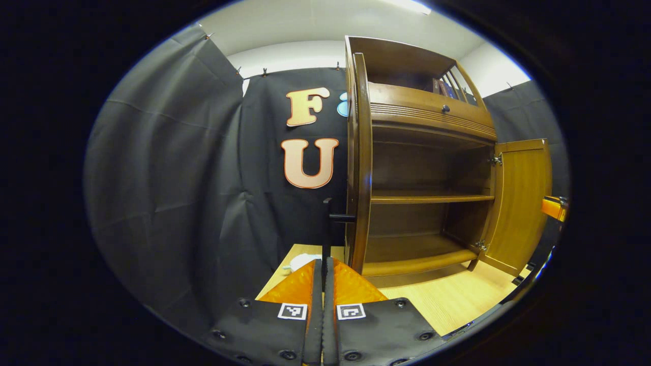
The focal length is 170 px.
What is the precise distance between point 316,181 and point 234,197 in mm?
467

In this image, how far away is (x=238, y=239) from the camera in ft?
2.524

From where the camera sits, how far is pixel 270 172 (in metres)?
0.919

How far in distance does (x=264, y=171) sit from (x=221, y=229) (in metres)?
0.452

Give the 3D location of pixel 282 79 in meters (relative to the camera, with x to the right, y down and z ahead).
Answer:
(-0.281, -0.823, 0.856)

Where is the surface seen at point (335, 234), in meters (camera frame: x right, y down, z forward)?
(0.071, 0.310, 0.880)

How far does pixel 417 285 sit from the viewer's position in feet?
1.335

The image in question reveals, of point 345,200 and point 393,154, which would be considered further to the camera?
point 345,200

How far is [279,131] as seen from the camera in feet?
2.897

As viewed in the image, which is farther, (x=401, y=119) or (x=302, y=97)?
(x=302, y=97)

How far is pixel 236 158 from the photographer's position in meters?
0.821

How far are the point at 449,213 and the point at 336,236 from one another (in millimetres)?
648

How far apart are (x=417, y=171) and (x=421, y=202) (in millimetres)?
364

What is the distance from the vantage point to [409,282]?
43.7 cm

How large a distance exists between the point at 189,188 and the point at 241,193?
0.335 metres

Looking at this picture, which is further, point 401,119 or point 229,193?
point 229,193

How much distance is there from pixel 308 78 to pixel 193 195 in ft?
3.340

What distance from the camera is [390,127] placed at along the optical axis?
1.207 feet

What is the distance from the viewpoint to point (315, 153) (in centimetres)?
87.3

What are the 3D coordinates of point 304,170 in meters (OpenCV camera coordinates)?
(-0.102, -0.099, 0.894)

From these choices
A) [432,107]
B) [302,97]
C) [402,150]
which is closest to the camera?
[432,107]

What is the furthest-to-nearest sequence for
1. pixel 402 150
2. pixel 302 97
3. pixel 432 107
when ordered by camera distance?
1. pixel 302 97
2. pixel 402 150
3. pixel 432 107

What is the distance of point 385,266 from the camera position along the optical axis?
0.490m
